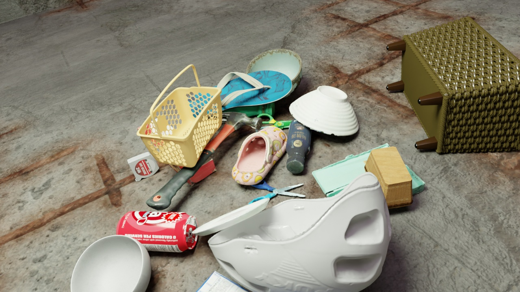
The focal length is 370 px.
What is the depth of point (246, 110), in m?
0.979
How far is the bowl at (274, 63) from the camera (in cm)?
105.8
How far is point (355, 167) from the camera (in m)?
0.751
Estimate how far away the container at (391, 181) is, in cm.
71.4
